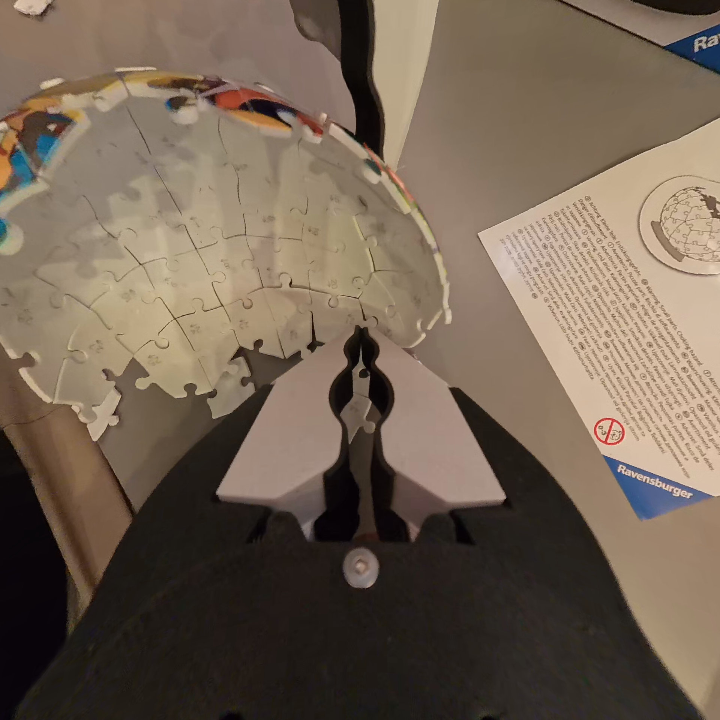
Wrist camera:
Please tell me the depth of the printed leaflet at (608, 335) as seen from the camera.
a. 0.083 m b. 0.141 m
b
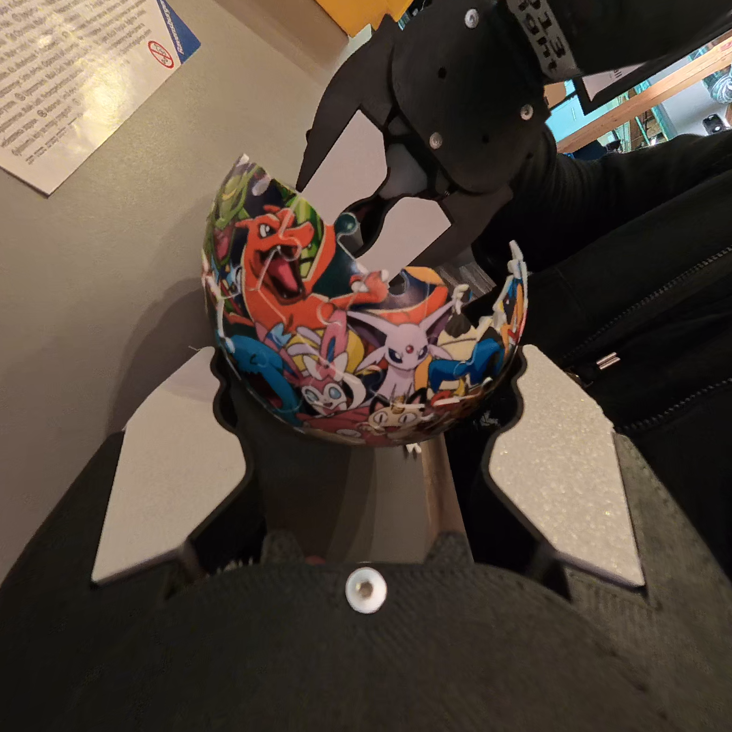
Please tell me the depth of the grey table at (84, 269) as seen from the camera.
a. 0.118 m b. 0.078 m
a
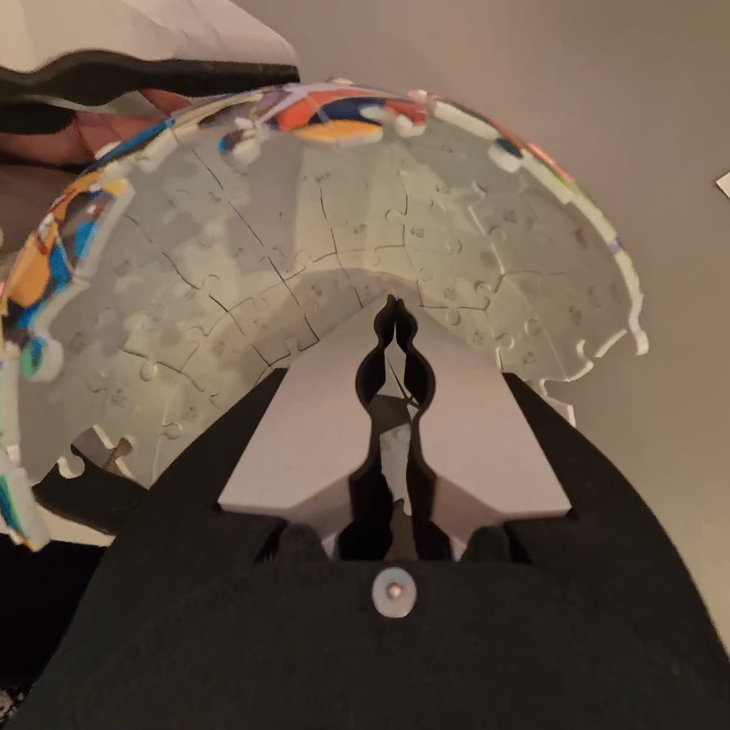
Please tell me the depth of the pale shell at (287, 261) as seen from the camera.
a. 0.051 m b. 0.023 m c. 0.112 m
c
